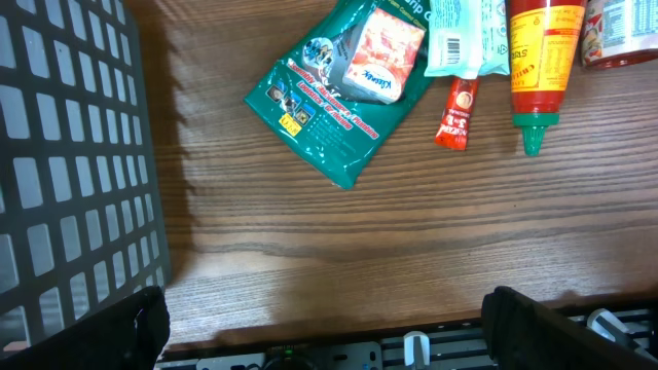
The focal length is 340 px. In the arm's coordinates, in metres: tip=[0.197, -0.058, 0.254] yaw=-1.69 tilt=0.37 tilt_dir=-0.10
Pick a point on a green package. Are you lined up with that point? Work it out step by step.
Green package: at (339, 91)
Spot straight below the gripper: (330, 196)
Gap right in the image ≈ 0.008 m
Gap up in the image ≈ 0.107 m
Image right, in the arm's axes = (cos(yaw), sin(yaw)) = (cos(-1.69), sin(-1.69)) = (-0.119, -0.993)
Image up, in the arm's axes = (-sin(yaw), cos(yaw)) = (0.993, -0.119)
Move = gap right × image right + gap up × image up = 0.008 × (-0.119, -0.993) + 0.107 × (0.993, -0.119) = (0.105, -0.021) m
Target = tip + move = (0.197, -0.058) + (0.105, -0.021) = (0.302, -0.079) m
Distance to move = √(0.105² + (-0.021)²) = 0.107 m
Lined up (within 0.02 m)? 0.107 ≥ 0.02, so no
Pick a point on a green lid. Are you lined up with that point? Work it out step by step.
Green lid: at (533, 122)
Spot straight below the gripper: (330, 196)
Gap right in the image ≈ 0.197 m
Gap up in the image ≈ 0.077 m
Image right, in the arm's axes = (cos(yaw), sin(yaw)) = (cos(-1.69), sin(-1.69)) = (-0.119, -0.993)
Image up, in the arm's axes = (-sin(yaw), cos(yaw)) = (0.993, -0.119)
Move = gap right × image right + gap up × image up = 0.197 × (-0.119, -0.993) + 0.077 × (0.993, -0.119) = (0.053, -0.205) m
Target = tip + move = (0.197, -0.058) + (0.053, -0.205) = (0.250, -0.263) m
Distance to move = √(0.053² + (-0.205)²) = 0.212 m
Lined up (within 0.02 m)? 0.212 ≥ 0.02, so no
